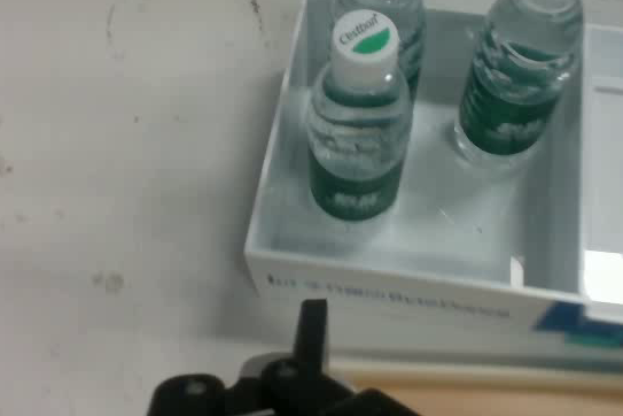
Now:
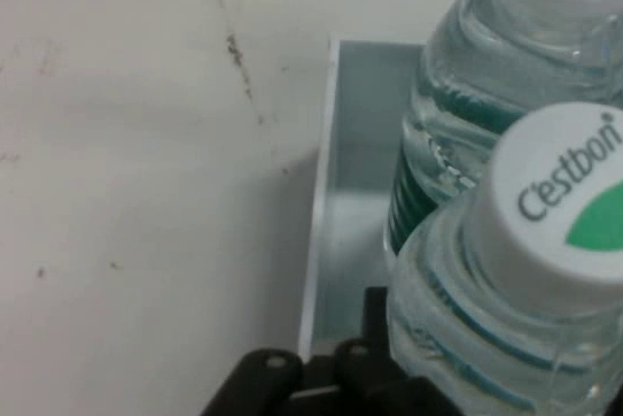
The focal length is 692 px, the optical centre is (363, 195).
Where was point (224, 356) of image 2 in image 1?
[235, 171]
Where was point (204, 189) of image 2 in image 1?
[230, 82]
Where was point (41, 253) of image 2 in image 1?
[136, 109]
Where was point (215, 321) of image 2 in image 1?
[231, 152]
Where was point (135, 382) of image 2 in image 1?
[186, 179]
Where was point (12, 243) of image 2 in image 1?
[119, 102]
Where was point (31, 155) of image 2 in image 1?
[131, 55]
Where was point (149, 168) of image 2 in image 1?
[199, 68]
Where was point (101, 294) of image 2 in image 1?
[169, 133]
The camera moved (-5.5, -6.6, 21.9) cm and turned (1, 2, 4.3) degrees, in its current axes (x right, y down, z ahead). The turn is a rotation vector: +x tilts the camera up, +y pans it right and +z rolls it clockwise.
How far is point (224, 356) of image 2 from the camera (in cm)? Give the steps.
Match in image 1: (235, 171)
Lens distortion: small
Corrected for the turn = (235, 171) rotated by (-1, -2, -4.3) degrees = (209, 194)
Shift in y = 194 - 356 = -162 px
Pixels from centre = 194 - 195 = -1 px
Depth = (focal length * move down - pixels from centre * move ahead) / shift = (692 * (-6.6) - (-1) * 21.9) / (-162) = (-4567.2 - (-21.9)) / (-162) = -4545.3 / (-162) = 28.1 cm
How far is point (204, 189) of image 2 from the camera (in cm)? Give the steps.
Match in image 1: (230, 82)
Lens distortion: small
Corrected for the turn = (230, 82) rotated by (-1, -2, -4.3) degrees = (197, 105)
Shift in y = 105 - 189 = -84 px
Pixels from centre = 105 - 195 = -90 px
Depth = (focal length * move down - pixels from centre * move ahead) / shift = (692 * (-6.6) - (-90) * 21.9) / (-84) = (-4567.2 - (-1971)) / (-84) = -2596.2 / (-84) = 30.9 cm
